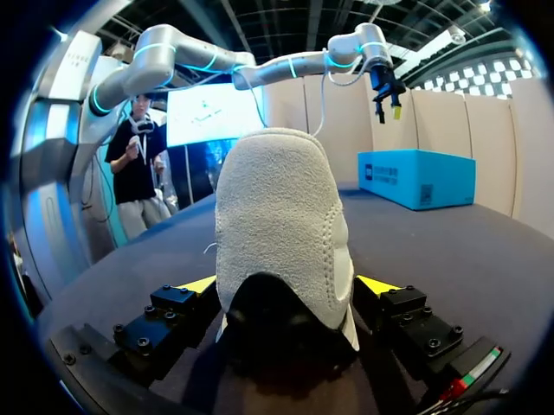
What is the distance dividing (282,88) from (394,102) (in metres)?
1.759

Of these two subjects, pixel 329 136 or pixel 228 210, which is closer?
pixel 228 210

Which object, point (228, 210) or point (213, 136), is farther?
point (213, 136)

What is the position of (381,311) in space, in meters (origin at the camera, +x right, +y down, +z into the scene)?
(0.043, 0.046, 0.068)

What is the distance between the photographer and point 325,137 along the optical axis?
1749 mm

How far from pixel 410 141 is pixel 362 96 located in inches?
31.75

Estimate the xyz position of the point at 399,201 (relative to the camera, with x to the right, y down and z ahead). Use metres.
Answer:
(0.283, -0.028, 0.407)

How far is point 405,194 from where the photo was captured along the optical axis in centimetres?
37.9

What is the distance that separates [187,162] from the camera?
1609 millimetres

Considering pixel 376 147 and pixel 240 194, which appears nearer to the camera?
pixel 240 194

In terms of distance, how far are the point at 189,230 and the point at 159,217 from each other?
43.14 inches

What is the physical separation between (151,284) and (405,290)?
0.239 metres

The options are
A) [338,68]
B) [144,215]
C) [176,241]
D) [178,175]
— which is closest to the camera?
[176,241]

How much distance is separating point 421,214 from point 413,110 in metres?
2.221

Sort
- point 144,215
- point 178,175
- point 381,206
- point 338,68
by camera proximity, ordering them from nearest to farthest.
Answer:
point 381,206 → point 338,68 → point 144,215 → point 178,175

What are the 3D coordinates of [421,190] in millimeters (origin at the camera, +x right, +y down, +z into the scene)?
(305, -51, 336)

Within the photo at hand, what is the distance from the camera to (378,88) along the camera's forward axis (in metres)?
0.426

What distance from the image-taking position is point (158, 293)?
68 mm

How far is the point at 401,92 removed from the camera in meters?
0.388

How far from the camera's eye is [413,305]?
0.062 meters

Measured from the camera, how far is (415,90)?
148.0 centimetres

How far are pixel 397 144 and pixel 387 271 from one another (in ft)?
6.664

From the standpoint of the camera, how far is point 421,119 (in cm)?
159.3
